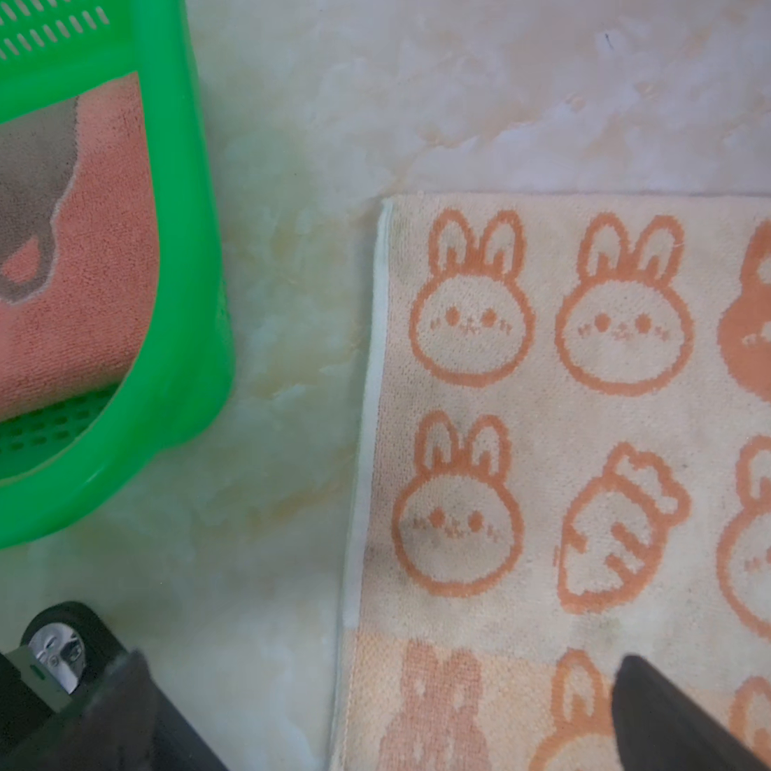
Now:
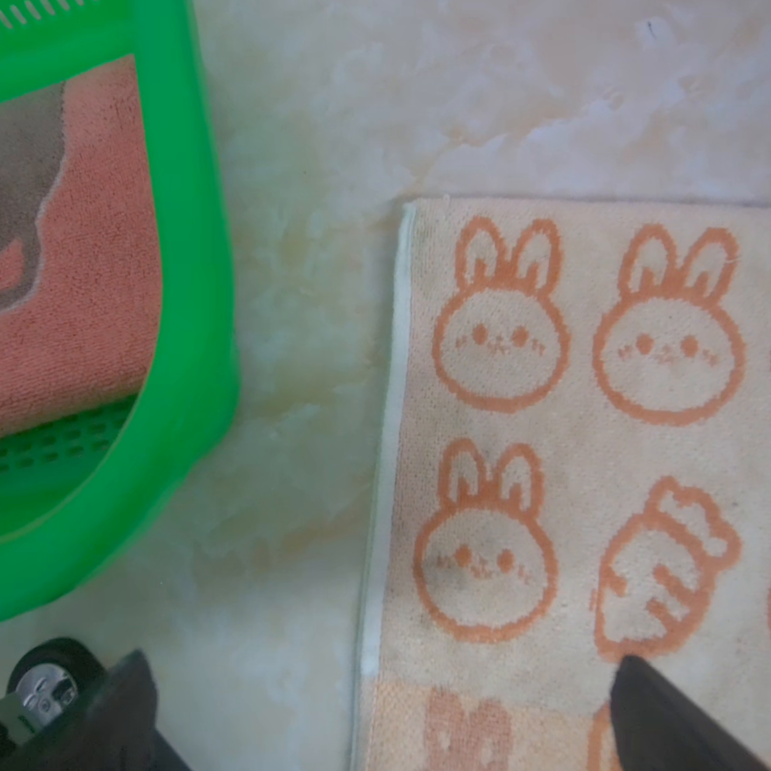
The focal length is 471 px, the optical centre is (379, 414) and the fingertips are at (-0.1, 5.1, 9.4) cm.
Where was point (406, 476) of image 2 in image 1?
[385, 446]
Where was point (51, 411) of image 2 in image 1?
[63, 390]
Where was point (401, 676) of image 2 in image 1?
[380, 628]
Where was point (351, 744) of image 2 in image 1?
[335, 693]
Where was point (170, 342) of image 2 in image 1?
[162, 319]
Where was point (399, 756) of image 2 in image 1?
[377, 700]
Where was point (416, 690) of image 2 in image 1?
[394, 641]
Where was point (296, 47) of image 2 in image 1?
[287, 62]
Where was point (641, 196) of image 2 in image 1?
[599, 189]
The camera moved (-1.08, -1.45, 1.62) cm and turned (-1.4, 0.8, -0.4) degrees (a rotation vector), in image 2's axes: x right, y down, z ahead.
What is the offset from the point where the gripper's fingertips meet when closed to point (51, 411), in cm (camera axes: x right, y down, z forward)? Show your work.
Match in image 1: (63, 390)
Lens distortion: small
Corrected for the turn = (63, 390) rotated by (1.4, -0.8, 0.4) degrees = (53, 376)
Shift in y = 376 - 411 = -35 px
Pixels from centre = 376 - 414 = -38 px
Depth = (focal length * move down - pixels from centre * move ahead) / shift = (471 * (-1.45) - (-38) * 1.62) / (-35) = (-682.95 - (-61.56)) / (-35) = -621.39 / (-35) = 17.8 cm
Right of the camera = (x - centre x) * depth / focal length = (51 - 379) * 17.8 / 471 = -12.4 cm
Down from the camera = (y - centre y) * depth / focal length = (411 - 414) * 17.8 / 471 = -0.1 cm
Offset = (right, down, depth) - fingertips = (-12.4, -0.1, 17.8) - (-0.1, 5.1, 9.4) = (-12.3, -5.2, 8.4) cm
Between the fingers? no
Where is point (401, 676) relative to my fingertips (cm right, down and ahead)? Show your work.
Match in image 1: (380, 628)
Lens distortion: small
Corrected for the turn = (380, 628) rotated by (1.4, -0.8, 0.4) degrees = (372, 614)
Shift in y = 614 - 676 = -62 px
Pixels from centre = 614 - 414 = 200 px
Depth = (focal length * move down - pixels from centre * move ahead) / shift = (471 * (-1.45) - 200 * 1.62) / (-62) = (-682.95 - 324) / (-62) = -1006.95 / (-62) = 16.2 cm
Right of the camera: about 0.8 cm
Down from the camera: about 8.4 cm
Offset = (right, down, depth) - fingertips = (0.8, 8.4, 16.2) - (-0.1, 5.1, 9.4) = (0.9, 3.3, 6.8) cm
Between the fingers? no
